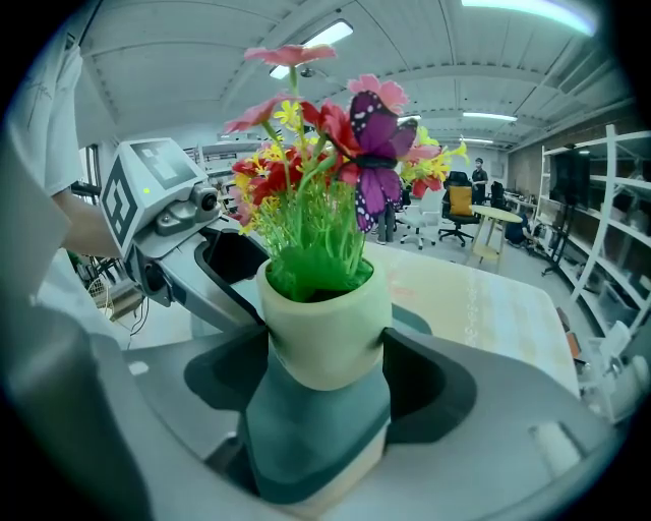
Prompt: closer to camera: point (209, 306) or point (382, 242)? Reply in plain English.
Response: Should be point (209, 306).

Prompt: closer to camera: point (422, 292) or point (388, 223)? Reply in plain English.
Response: Should be point (422, 292).

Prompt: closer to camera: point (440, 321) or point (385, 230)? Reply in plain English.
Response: Should be point (440, 321).

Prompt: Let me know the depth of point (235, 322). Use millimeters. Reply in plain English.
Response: It's roughly 96 mm from the lens.

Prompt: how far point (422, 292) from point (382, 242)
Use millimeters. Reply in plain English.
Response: Around 2174 mm, point to point.

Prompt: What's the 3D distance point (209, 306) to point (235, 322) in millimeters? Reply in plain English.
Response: It comes to 22 mm.

